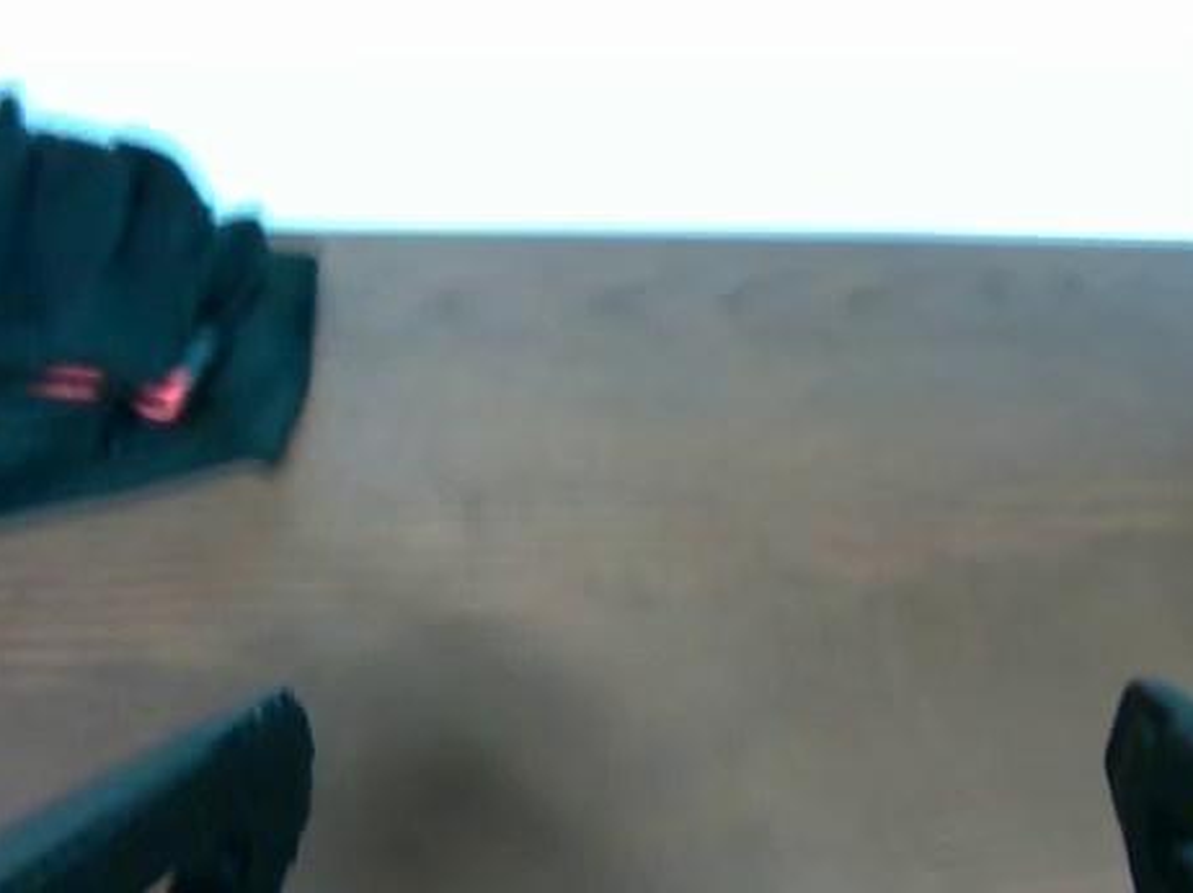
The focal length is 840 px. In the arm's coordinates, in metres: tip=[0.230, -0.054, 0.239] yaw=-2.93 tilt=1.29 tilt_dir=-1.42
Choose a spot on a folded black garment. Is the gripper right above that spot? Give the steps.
Folded black garment: pixel (40, 300)
Going straight down, the gripper lands: below the image
Offset right in the image ≈ -0.254 m
Offset up in the image ≈ 0.252 m
Image right, in the arm's axes = (cos(yaw), sin(yaw)) = (cos(-2.93), sin(-2.93)) = (-0.978, -0.210)
Image up, in the arm's axes = (-sin(yaw), cos(yaw)) = (0.210, -0.978)
Move = offset right * image right + offset up * image up = -0.254 * (-0.978, -0.210) + 0.252 * (0.210, -0.978) = (0.301, -0.193) m
Goal = tip + move = (0.230, -0.054) + (0.301, -0.193) = (0.531, -0.247) m
Length of the move = sqrt(0.301^2 + (-0.193)^2) = 0.358 m
Lined up (within 0.02 m)? 0.358 >= 0.02, so no
